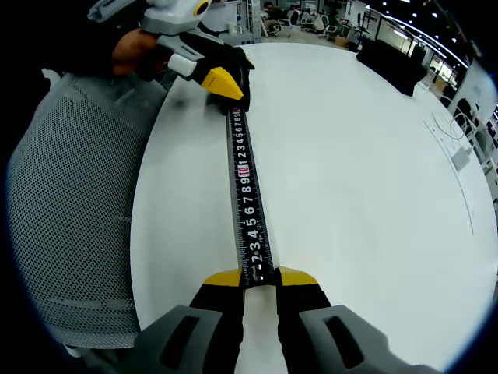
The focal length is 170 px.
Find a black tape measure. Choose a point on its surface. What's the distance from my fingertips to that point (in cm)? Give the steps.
Where the fingertips would meet: pixel (260, 266), depth ≈ 12.5 cm
Black tape measure: pixel (251, 233), depth ≈ 12.8 cm
Ahead = object depth - fingertip depth = 12.8 - 12.5 = 0.3 cm
Right of the fingertips ≈ -0.7 cm
Down from the fingertips ≈ -2.9 cm
Straight-line distance = sqrt(ahead^2 + right^2 + down^2) = sqrt(0.3^2 + (-0.7)^2 + (-2.9)^2) = 3.0 cm
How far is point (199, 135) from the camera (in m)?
0.197
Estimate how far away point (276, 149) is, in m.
0.179
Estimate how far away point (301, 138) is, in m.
0.185
